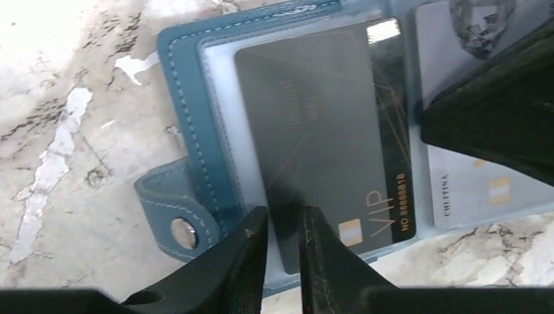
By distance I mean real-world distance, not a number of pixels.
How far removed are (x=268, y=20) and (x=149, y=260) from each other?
0.093 m

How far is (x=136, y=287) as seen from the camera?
0.161 m

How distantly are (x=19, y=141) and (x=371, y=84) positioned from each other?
112 millimetres

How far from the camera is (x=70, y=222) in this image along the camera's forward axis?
14.7cm

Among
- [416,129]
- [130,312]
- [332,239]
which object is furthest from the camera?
[416,129]

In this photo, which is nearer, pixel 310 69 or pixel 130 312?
pixel 130 312

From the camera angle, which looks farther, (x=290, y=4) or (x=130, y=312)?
(x=290, y=4)

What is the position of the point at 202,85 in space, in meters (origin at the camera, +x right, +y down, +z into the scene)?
(-0.023, -0.022, 0.136)

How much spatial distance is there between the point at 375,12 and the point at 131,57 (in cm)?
7.8

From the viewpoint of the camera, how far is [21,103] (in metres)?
0.133

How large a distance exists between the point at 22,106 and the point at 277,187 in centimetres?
8.1

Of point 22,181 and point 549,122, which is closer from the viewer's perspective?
point 549,122

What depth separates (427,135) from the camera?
139 mm

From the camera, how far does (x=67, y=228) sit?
0.148 m

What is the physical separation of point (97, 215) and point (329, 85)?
0.088 m

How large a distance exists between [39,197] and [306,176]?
0.086m

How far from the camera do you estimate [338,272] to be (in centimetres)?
8.7

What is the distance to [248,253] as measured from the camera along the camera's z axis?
0.103m

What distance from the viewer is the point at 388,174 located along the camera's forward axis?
0.157 metres

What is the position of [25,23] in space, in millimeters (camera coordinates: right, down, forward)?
(-70, -37, 126)

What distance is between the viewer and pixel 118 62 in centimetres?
13.5

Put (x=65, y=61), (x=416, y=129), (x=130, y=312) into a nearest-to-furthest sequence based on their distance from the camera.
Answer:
(x=130, y=312), (x=65, y=61), (x=416, y=129)

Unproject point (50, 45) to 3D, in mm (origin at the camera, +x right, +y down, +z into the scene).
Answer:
(-65, -32, 129)
